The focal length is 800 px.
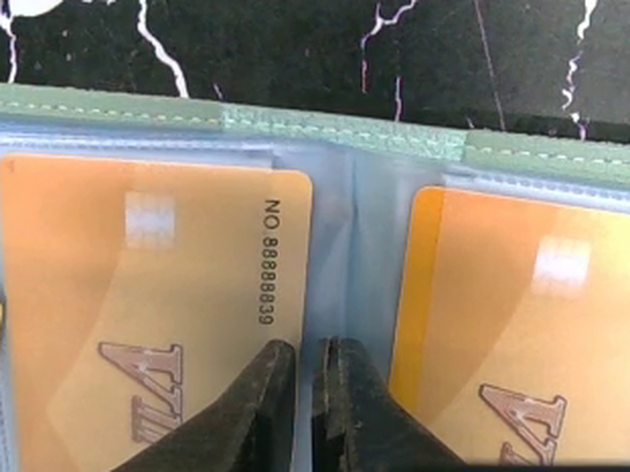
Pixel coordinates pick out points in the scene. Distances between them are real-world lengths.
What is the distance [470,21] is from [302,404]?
7.7 centimetres

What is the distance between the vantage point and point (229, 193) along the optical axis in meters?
0.141

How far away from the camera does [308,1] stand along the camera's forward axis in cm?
13.5

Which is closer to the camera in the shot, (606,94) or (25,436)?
(606,94)

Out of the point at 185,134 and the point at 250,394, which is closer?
the point at 250,394

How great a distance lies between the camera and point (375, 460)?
85 mm

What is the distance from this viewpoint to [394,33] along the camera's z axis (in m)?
0.134

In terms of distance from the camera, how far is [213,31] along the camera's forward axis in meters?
0.139

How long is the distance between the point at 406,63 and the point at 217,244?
4.5 centimetres

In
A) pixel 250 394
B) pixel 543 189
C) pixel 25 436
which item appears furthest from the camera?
pixel 25 436

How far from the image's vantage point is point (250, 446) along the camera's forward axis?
95 millimetres

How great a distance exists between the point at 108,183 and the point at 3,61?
30 millimetres

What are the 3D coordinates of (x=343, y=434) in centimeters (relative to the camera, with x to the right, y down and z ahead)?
(0.3, 2.4, 9.5)

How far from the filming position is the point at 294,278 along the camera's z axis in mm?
144

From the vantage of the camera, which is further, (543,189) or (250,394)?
(543,189)

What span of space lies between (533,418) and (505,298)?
0.025 m

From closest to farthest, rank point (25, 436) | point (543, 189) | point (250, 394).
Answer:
point (250, 394)
point (543, 189)
point (25, 436)

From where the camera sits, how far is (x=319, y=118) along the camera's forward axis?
0.140 meters

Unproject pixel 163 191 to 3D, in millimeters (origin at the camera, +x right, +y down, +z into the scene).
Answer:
(-27, -8, 142)

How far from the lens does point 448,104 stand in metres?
0.137

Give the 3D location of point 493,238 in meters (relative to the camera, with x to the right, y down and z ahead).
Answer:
(0.031, 0.000, 0.136)

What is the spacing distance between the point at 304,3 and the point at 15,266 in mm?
71
